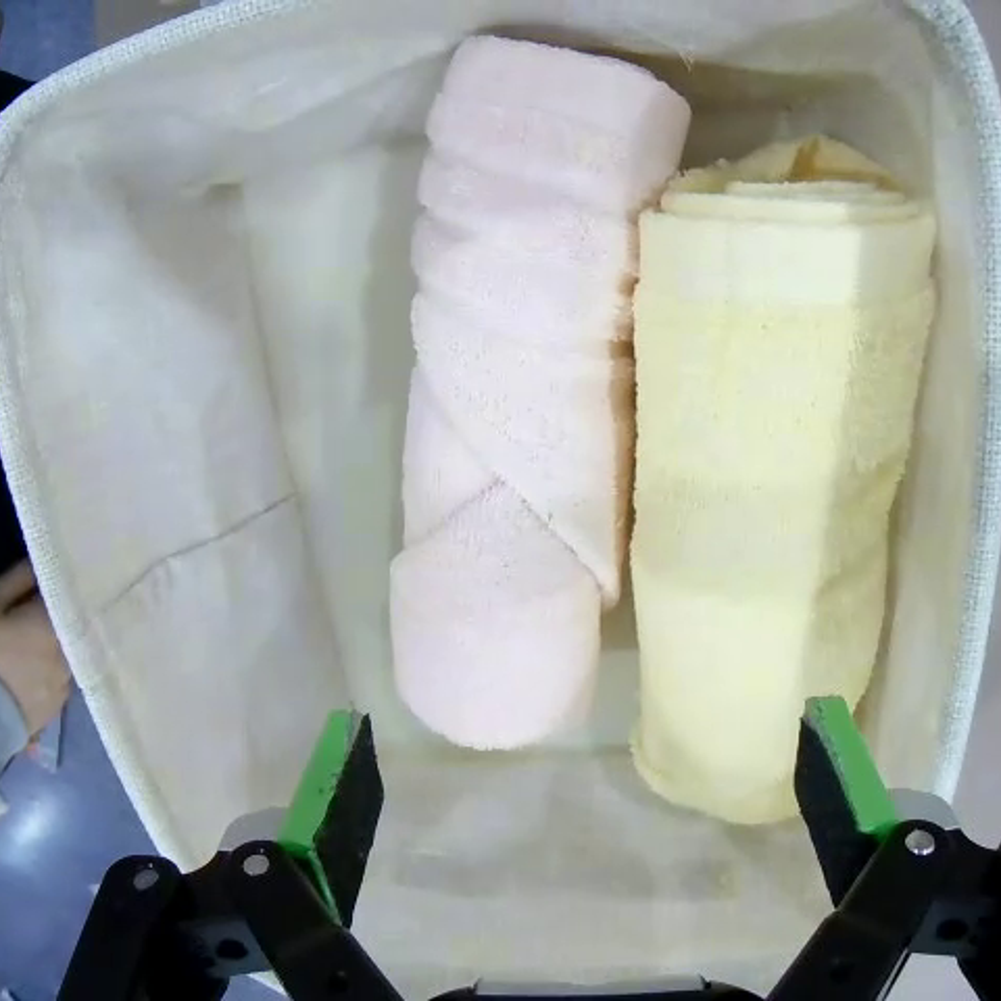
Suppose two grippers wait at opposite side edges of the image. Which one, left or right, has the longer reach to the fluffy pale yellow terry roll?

left

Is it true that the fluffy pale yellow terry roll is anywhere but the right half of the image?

no

